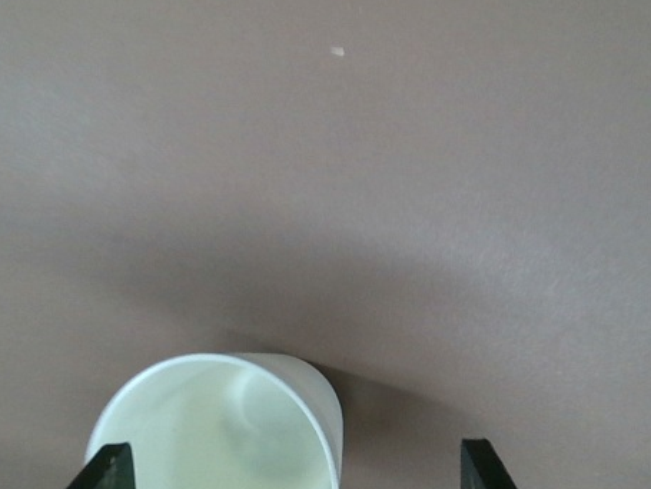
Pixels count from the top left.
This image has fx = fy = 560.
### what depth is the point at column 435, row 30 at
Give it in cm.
24 centimetres

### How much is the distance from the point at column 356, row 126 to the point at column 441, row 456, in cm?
14 centimetres

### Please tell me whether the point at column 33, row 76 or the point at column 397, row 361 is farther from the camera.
The point at column 33, row 76

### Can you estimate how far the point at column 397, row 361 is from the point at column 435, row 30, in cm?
14 centimetres

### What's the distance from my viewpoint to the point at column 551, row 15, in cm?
23 centimetres

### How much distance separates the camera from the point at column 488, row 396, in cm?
22 centimetres

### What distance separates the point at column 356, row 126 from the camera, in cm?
24 centimetres

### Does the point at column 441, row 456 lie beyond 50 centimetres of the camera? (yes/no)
No

